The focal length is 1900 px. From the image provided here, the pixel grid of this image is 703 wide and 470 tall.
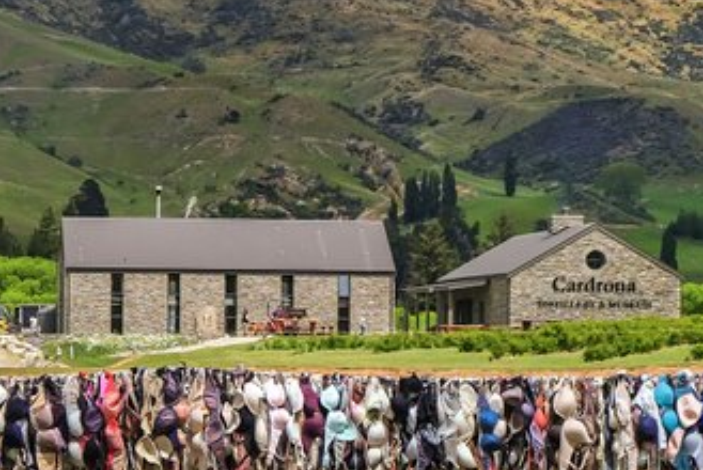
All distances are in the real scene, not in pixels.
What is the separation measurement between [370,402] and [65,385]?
15.6 feet

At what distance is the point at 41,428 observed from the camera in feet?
93.2

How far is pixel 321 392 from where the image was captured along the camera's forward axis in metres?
29.1

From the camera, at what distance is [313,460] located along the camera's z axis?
1129 inches

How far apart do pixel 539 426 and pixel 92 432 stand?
263 inches

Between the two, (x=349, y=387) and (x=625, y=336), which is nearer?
(x=349, y=387)

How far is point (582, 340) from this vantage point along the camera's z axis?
5541 centimetres

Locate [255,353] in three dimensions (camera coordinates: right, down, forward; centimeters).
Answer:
(-324, 399, 6385)

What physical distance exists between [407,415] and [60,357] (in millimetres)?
50860

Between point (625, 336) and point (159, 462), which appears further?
point (625, 336)

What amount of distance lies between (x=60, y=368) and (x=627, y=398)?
108 feet

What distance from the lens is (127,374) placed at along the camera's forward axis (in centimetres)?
2860

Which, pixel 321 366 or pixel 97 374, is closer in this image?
pixel 97 374

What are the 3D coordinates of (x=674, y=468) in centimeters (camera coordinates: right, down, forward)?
(499, 362, 2965)

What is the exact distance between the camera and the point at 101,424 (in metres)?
28.3

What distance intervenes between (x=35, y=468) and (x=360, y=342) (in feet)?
115

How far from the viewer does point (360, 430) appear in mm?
29091

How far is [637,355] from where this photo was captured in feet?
164

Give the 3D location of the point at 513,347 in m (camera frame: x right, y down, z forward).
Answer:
(4.68, 3.24, 55.06)

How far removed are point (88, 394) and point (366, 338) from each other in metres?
36.6
